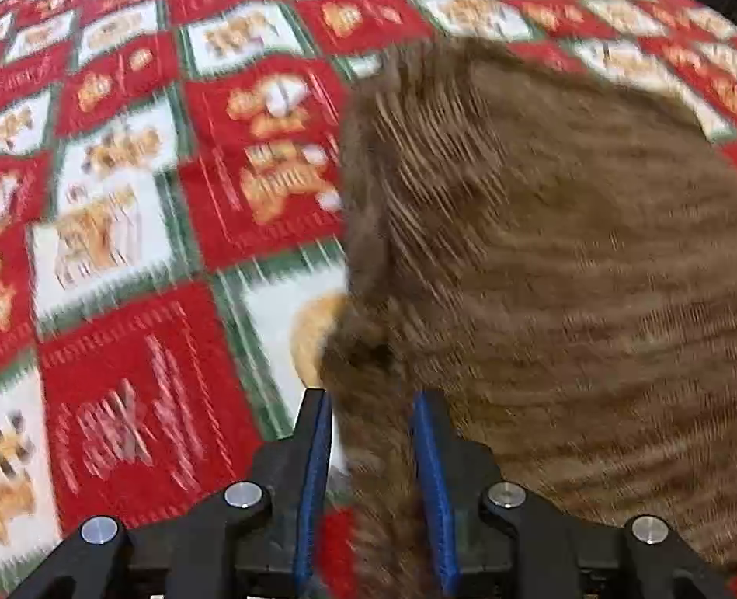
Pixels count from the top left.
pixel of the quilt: (x=116, y=227)
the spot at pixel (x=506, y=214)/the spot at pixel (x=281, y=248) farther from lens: The spot at pixel (x=281, y=248).
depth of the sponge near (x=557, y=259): Sponge not visible.
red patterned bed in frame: Yes.
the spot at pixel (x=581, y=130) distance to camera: 199 millimetres.
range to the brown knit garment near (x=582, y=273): 156 millimetres.
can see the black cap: No.
